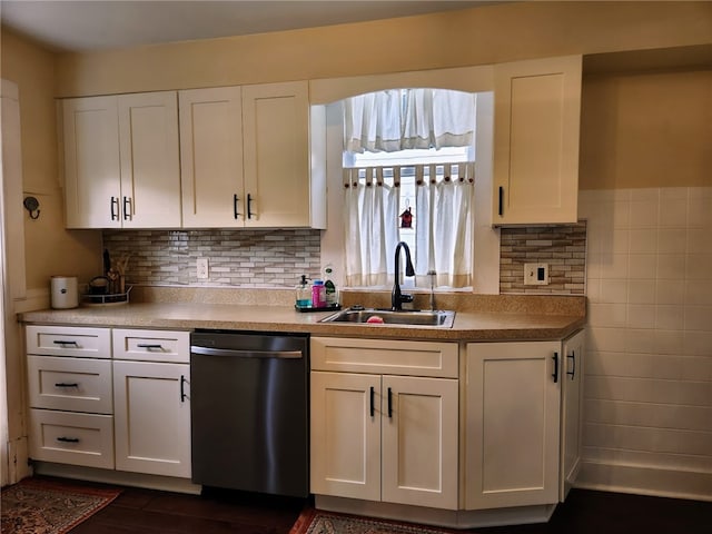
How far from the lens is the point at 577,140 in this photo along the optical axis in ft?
6.64

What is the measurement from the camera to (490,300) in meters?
2.38

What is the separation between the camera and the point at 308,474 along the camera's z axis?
6.71 ft

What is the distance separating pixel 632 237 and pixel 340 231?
1534mm

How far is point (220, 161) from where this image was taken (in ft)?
7.95

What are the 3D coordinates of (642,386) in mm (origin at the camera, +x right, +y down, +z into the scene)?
(1475, 616, 2273)

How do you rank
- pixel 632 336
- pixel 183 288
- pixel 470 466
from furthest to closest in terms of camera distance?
pixel 183 288 > pixel 632 336 > pixel 470 466

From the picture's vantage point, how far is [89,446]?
2312 mm

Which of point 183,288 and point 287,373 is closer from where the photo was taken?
point 287,373

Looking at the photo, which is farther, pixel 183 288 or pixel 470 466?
pixel 183 288

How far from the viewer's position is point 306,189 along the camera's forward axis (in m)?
2.32

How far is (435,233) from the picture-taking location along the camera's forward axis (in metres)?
2.48

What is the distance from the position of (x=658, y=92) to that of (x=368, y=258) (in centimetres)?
169

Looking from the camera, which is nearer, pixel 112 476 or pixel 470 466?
pixel 470 466

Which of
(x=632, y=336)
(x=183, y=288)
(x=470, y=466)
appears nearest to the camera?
(x=470, y=466)

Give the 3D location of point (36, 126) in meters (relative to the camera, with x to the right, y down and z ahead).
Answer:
(-1.81, -0.79, 2.49)

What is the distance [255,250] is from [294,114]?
0.85m

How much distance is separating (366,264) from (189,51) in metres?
1.53

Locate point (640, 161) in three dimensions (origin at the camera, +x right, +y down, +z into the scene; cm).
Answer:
(144, -53, 223)

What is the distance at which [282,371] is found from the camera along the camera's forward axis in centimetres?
203

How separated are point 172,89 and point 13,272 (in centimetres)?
129

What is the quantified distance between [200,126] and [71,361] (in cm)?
142

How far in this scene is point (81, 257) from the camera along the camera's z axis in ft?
9.16
